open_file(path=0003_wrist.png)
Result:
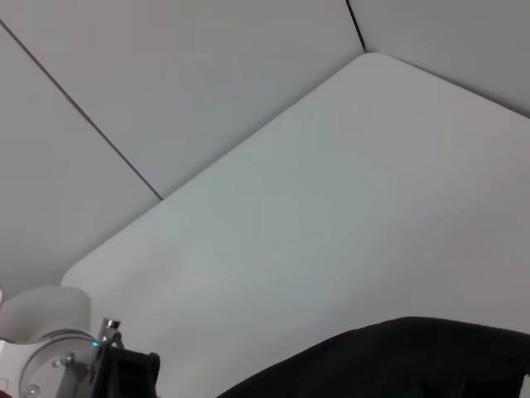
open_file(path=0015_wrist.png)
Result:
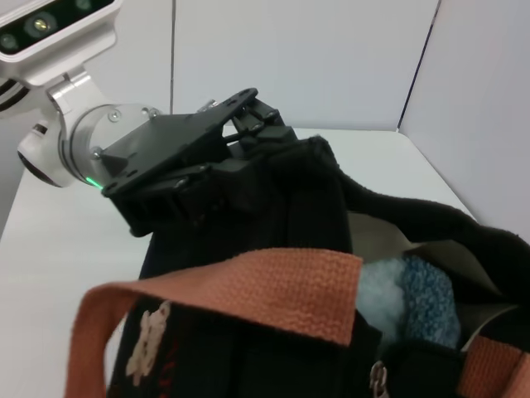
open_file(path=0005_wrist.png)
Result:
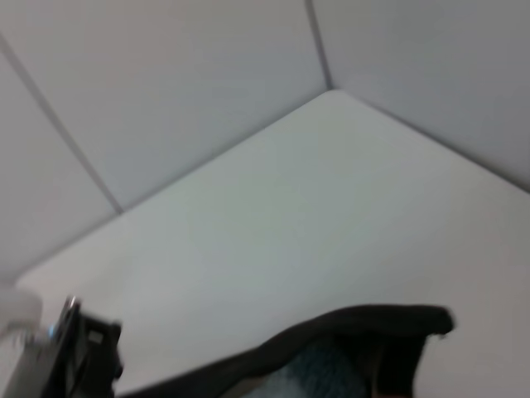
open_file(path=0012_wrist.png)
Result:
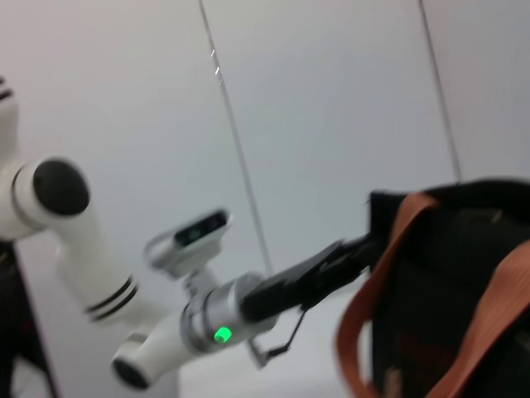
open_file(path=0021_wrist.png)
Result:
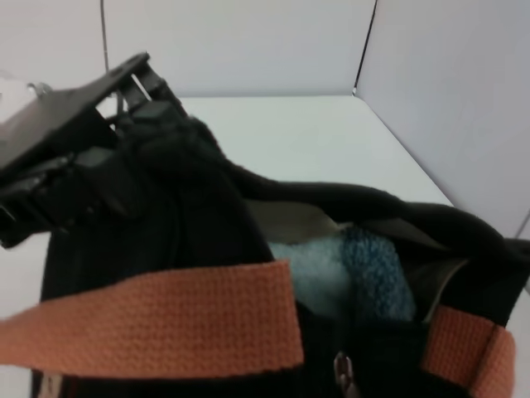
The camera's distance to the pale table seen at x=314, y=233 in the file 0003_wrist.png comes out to 0.58 m.
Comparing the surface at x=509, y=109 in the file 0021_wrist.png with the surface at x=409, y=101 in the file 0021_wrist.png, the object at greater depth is the surface at x=409, y=101 in the file 0021_wrist.png.
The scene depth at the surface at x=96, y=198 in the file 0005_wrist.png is 0.75 m.
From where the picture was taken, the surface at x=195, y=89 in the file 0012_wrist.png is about 0.86 m away.
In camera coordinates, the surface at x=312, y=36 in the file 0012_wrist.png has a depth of 0.90 m.
